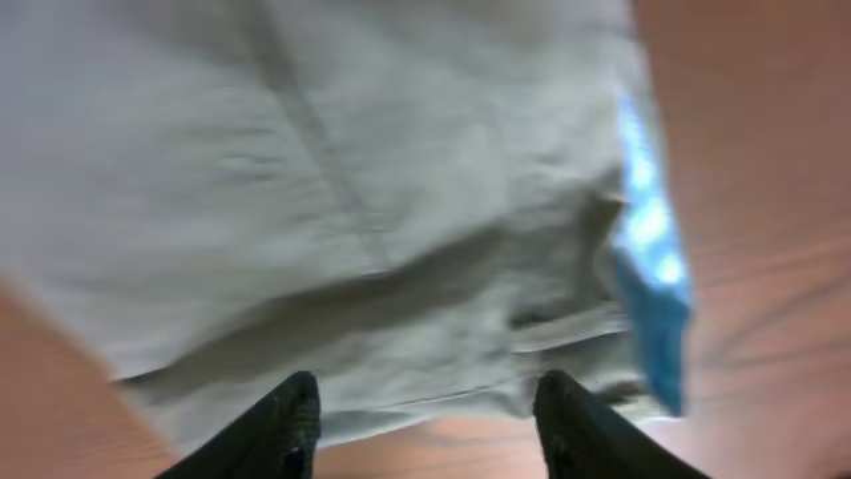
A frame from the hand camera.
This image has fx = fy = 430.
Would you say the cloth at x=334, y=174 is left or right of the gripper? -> left
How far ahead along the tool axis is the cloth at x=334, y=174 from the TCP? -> 12cm
